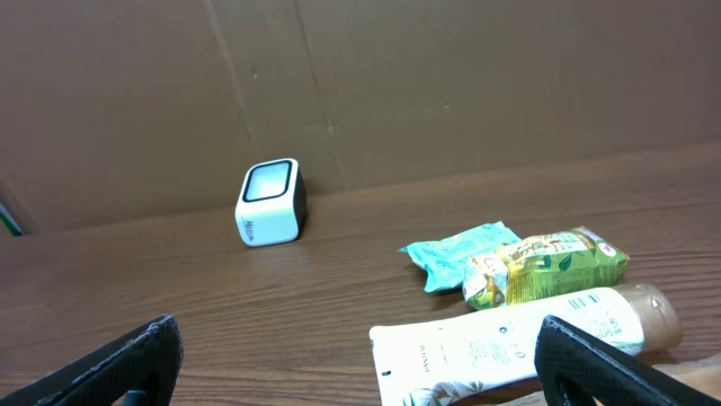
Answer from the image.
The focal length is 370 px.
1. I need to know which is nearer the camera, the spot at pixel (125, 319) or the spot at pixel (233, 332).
the spot at pixel (233, 332)
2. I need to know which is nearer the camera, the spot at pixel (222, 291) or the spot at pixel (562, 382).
the spot at pixel (562, 382)
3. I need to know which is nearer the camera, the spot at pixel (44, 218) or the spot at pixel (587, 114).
the spot at pixel (587, 114)
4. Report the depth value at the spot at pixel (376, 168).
63.8 cm
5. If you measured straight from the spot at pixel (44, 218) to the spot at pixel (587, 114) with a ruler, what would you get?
113.4 cm
